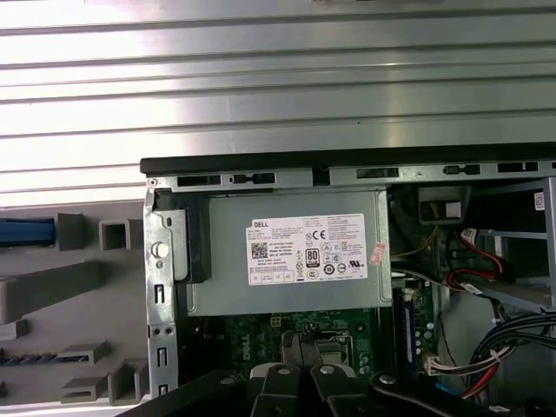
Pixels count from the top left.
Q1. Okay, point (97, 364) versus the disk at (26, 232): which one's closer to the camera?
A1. The disk at (26, 232), I think.

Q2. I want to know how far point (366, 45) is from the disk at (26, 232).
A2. About 15.4 inches, straight-line.

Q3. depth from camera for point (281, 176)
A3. 8.4 inches from the camera.

